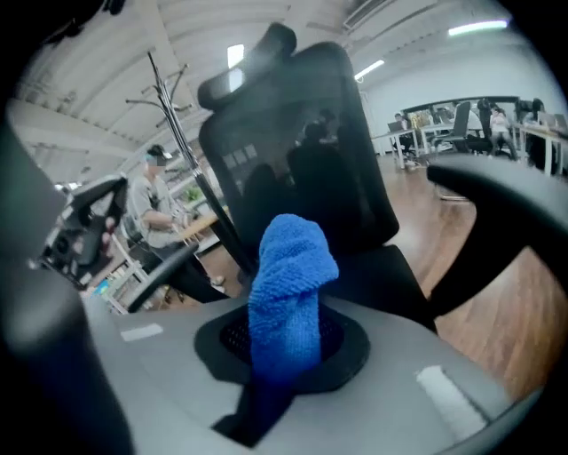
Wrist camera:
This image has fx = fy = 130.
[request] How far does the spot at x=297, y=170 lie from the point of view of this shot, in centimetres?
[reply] About 29.5 centimetres.
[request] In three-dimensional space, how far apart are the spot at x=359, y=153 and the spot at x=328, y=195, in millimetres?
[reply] About 113 millimetres.
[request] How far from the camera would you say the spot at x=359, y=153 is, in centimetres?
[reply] About 23.8 centimetres.
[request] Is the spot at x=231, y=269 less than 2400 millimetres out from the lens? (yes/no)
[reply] Yes.
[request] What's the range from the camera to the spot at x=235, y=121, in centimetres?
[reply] About 31.1 centimetres.
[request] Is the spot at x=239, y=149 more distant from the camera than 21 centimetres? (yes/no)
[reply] Yes.
